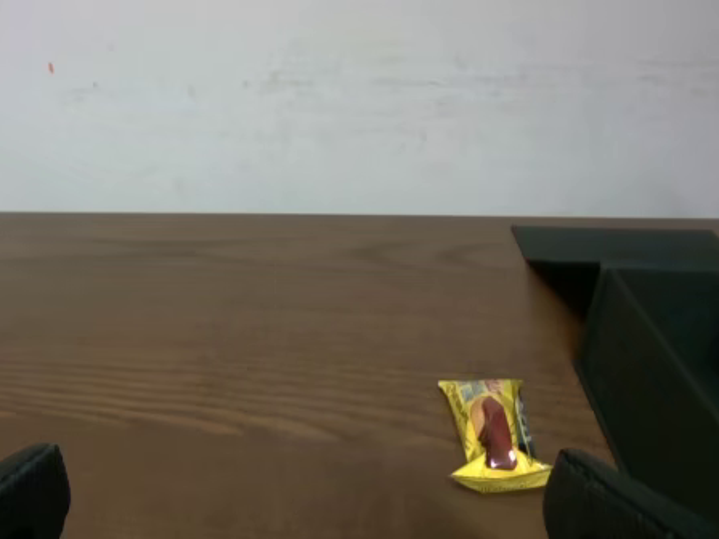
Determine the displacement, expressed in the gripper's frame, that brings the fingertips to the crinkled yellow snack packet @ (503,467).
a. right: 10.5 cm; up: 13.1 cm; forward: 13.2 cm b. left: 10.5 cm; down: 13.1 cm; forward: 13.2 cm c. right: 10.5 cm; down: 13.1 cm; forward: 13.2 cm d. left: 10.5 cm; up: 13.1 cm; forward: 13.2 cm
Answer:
c.
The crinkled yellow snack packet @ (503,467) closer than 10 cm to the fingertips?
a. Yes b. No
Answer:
b.
